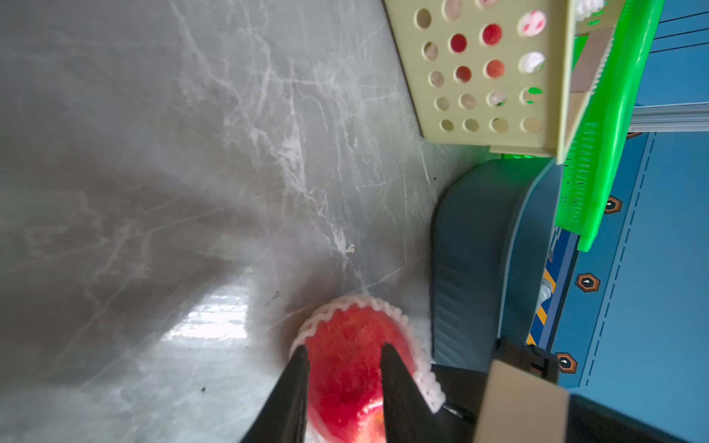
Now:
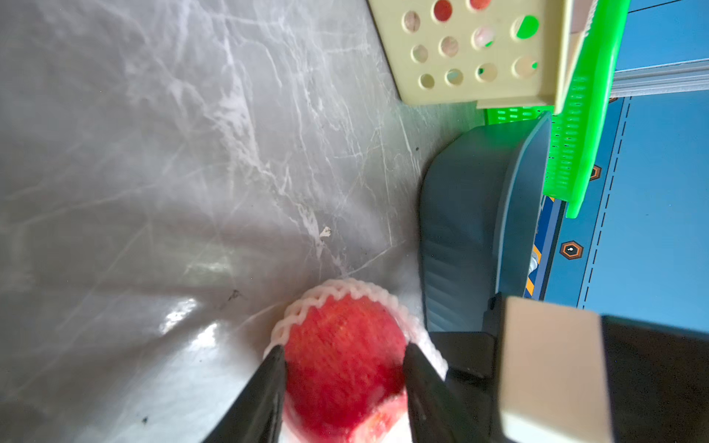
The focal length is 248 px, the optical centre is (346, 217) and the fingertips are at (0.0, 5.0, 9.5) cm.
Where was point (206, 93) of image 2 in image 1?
[273, 137]
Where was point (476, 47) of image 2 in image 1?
[491, 105]
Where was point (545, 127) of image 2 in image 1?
[552, 171]
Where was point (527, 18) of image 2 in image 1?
[532, 89]
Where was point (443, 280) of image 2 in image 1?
[451, 301]
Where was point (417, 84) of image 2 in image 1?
[438, 126]
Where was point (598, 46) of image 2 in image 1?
[606, 98]
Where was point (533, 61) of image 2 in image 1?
[538, 121]
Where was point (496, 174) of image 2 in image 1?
[504, 210]
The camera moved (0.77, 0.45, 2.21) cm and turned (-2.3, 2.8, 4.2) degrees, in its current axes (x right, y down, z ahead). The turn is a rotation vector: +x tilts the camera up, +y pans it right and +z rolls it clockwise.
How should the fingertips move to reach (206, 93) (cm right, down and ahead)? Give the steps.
In image 1: (273, 137)
Lens distortion: small
With the camera's turn undone = (273, 137) rotated by (2.3, -2.8, -4.2) degrees = (252, 131)
Shift in x = 252 - 206 = 46 px
Pixels from centre = 252 - 346 = -94 px
Depth = (focal length * move right - pixels from centre * move ahead) / shift = (248 * 0.77 - (-94) * 2.21) / 46 = (190.96 - (-207.74)) / 46 = 398.7 / 46 = 8.7 cm
Right of the camera ≈ -4.9 cm
Down from the camera ≈ -4.1 cm
Offset = (right, down, depth) - fingertips = (-4.9, -4.1, 8.7) - (0.0, 5.0, 9.5) = (-4.9, -9.1, -0.8) cm
If I closed now, would that point be between the fingertips? no
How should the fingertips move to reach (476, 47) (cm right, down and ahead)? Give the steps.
In image 1: (491, 105)
Lens distortion: small
With the camera's turn undone = (491, 105) rotated by (2.3, -2.8, -4.2) degrees = (469, 86)
Shift in y = 86 - 47 = 39 px
Pixels from centre = 86 - 217 = -131 px
Depth = (focal length * move down - pixels from centre * move ahead) / shift = (248 * 0.45 - (-131) * 2.21) / 39 = (111.6 - (-289.51)) / 39 = 401.11 / 39 = 10.3 cm
Right of the camera ≈ 5.4 cm
Down from the camera ≈ -6.6 cm
Offset = (right, down, depth) - fingertips = (5.4, -6.6, 10.3) - (0.0, 5.0, 9.5) = (5.4, -11.6, 0.8) cm
If I closed now, would that point be between the fingertips? no
